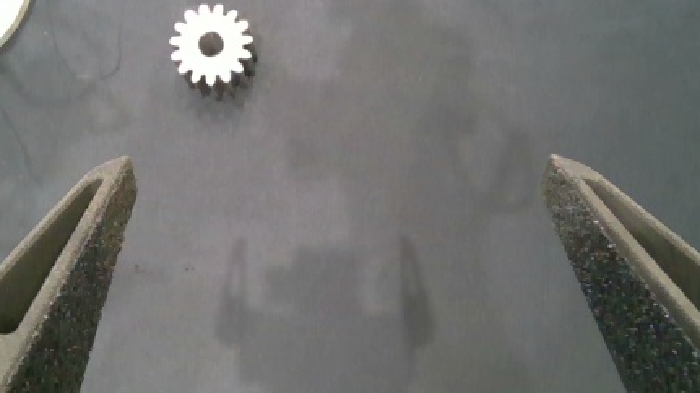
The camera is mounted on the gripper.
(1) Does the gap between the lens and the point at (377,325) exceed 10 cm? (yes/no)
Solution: Yes
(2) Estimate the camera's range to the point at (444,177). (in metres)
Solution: 0.341 m
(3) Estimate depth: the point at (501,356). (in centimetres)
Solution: 33.5 cm
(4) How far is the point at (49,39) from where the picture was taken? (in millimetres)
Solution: 329 mm
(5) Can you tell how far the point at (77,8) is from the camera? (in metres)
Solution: 0.332 m
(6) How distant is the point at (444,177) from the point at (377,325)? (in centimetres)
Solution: 10.1 cm
